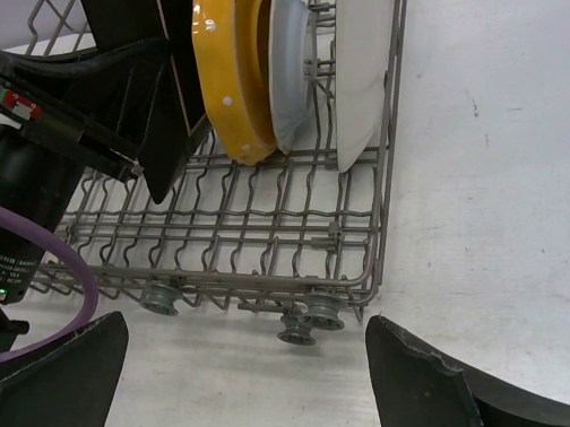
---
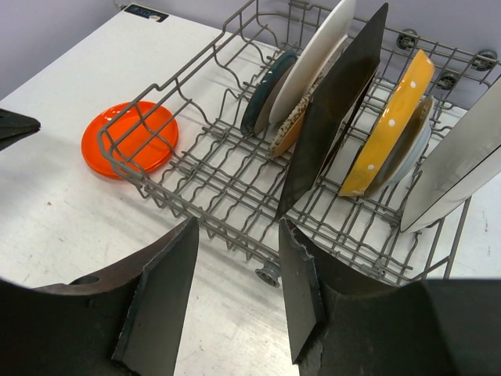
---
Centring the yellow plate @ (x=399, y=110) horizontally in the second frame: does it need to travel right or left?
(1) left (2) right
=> 1
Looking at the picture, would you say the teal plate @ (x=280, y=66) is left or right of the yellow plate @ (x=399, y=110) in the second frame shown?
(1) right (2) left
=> 2
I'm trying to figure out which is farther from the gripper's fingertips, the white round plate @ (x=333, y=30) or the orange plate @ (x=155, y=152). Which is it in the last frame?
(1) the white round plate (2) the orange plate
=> 2
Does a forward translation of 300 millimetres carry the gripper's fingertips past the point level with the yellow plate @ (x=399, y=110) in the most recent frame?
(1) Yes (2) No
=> 1
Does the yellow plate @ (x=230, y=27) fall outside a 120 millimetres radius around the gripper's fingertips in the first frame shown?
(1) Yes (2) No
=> 1
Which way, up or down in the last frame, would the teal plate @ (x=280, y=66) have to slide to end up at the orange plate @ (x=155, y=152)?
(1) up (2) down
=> 2
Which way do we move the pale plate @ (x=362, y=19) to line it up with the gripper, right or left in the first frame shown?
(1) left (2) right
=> 1
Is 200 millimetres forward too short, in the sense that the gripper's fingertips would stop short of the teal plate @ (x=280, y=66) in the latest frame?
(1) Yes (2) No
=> 1
